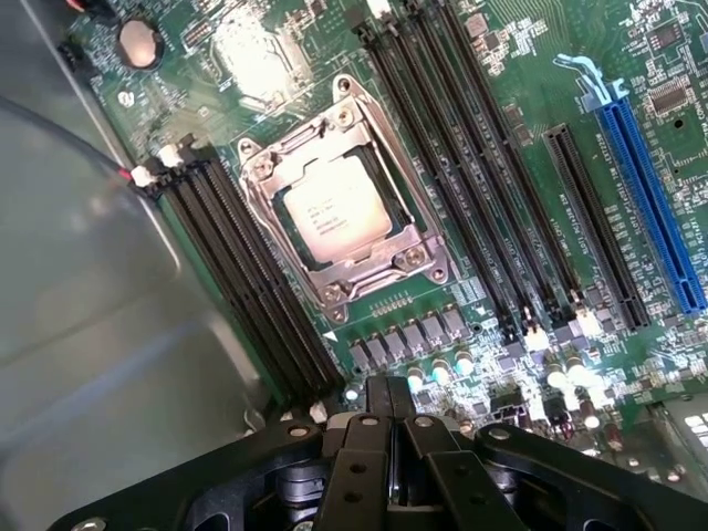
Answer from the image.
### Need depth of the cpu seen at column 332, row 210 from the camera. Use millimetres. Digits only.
202

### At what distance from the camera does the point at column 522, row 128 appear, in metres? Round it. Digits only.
0.18

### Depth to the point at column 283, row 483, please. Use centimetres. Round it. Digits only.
10

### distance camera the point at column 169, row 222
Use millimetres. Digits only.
237

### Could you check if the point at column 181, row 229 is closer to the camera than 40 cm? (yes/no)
yes

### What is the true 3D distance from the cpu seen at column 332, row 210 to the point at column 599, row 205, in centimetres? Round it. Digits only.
11

